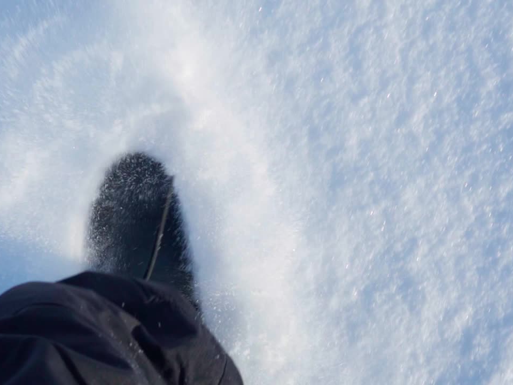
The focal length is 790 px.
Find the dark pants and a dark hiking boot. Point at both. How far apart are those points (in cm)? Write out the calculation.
Dark pants: pixel (83, 338), depth ~ 56.0 cm
Dark hiking boot: pixel (139, 225), depth ~ 85.6 cm
Gap across the image ~ 6.9 cm
Depth gap = 85.6 - 56.0 = 29.6 cm
Straight-line distance = sqrt(gap across the image**2 + depth gap**2) = sqrt(6.9**2 + 29.6**2) = 30.4 cm
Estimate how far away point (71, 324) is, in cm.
56.5
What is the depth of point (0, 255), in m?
0.805
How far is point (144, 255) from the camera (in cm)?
84.8
